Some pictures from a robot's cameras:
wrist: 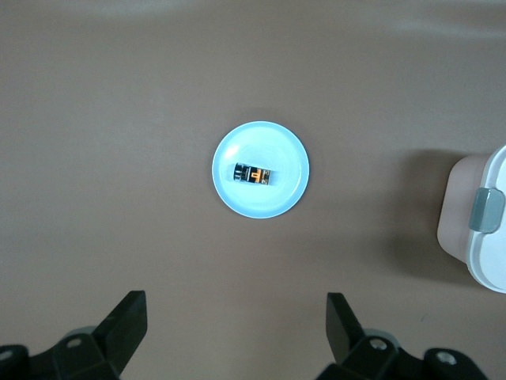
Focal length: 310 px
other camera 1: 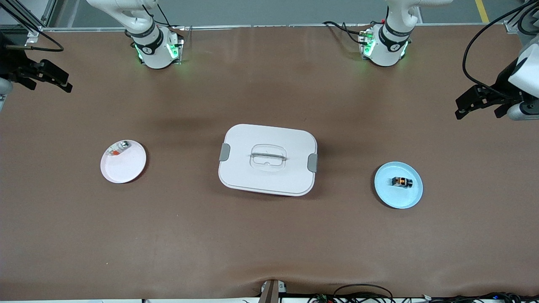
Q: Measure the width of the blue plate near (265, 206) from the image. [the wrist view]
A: Roughly 18.9 cm
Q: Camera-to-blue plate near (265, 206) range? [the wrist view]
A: Roughly 60.8 cm
